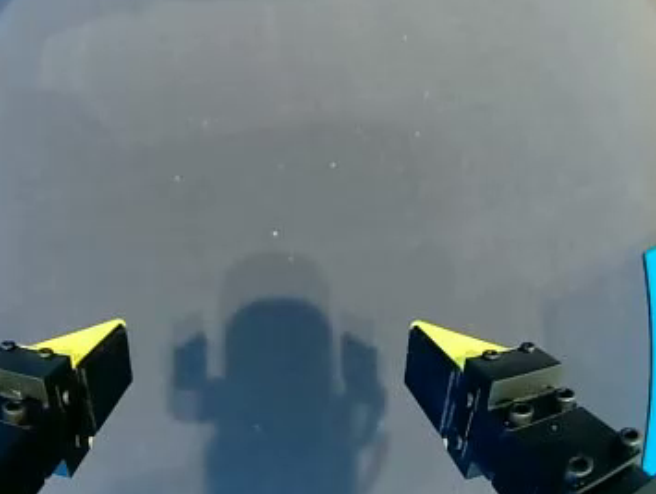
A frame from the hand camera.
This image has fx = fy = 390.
Prompt: please estimate depth for the spot at pixel <76, 206>
Response: Around 23.0 centimeters.

Prompt: Say how far the spot at pixel <490, 28> is from the spot at pixel <431, 139>.
Response: Around 13.8 centimeters.

Prompt: What's the camera depth reading for the spot at pixel <431, 139>?
Response: Around 26.7 centimeters.

Prompt: What depth does the camera see the spot at pixel <141, 224> at?
Response: Around 23.5 centimeters.

Prompt: More than 60 centimeters between the camera and the spot at pixel <568, 219>? Write 1 for yes and 0 for no.
Response: 0

